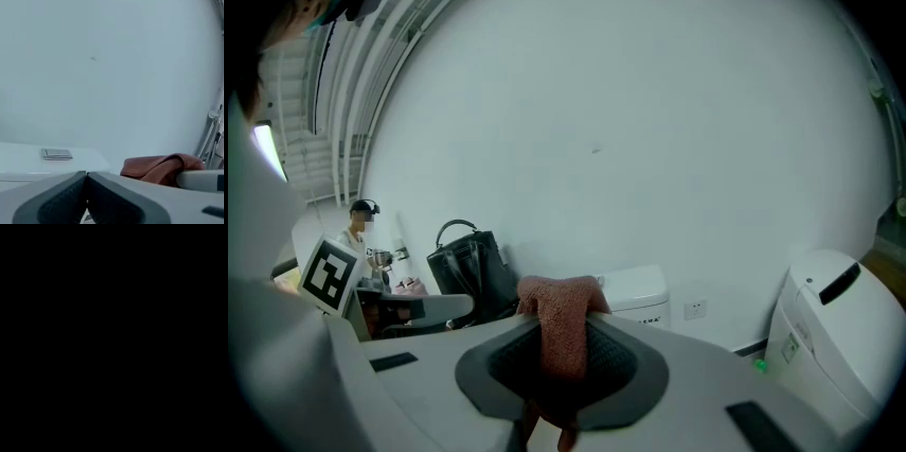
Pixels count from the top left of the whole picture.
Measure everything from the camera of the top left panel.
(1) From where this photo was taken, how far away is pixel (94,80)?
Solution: around 50.0 cm
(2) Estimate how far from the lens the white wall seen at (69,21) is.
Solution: around 37.5 cm
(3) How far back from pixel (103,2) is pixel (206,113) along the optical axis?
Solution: around 132.9 cm
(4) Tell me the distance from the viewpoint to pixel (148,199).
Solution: around 6.8 cm
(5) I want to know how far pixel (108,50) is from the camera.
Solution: around 50.2 cm
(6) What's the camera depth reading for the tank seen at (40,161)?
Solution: around 27.8 cm
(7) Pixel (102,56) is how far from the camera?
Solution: around 49.3 cm
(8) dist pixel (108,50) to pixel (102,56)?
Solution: around 3.9 cm
